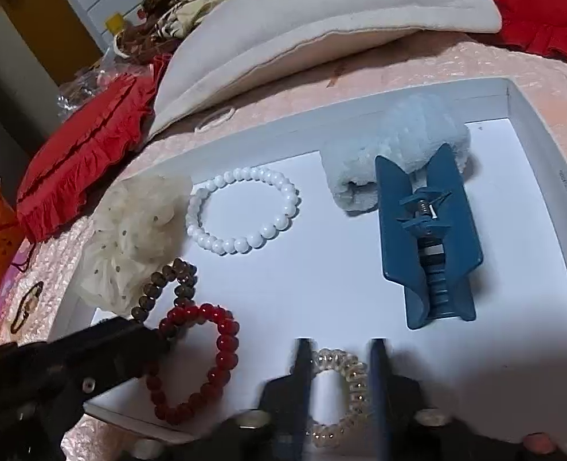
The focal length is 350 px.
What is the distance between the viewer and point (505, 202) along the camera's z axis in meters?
0.156

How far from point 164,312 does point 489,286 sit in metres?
0.191

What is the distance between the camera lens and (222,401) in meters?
0.158

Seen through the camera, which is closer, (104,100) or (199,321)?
(199,321)

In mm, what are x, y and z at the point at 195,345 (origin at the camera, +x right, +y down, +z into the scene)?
(-51, 63, 188)

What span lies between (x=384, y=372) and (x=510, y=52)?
11.70 inches

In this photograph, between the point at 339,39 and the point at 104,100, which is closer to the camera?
the point at 339,39

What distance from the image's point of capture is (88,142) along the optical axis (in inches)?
15.40

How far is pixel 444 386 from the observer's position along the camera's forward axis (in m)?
0.118

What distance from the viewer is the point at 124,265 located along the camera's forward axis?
23.1cm

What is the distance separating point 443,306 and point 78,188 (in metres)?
0.402

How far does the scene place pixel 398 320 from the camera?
0.478ft

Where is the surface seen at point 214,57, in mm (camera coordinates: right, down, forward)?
(-79, -187, 348)

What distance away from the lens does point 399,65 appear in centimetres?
29.7

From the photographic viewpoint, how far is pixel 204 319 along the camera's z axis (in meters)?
0.194

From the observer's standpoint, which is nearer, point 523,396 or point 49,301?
point 523,396

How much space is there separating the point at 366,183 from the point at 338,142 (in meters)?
0.030

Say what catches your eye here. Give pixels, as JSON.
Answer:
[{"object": "clear coiled plastic hair tie", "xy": [340, 399]}]
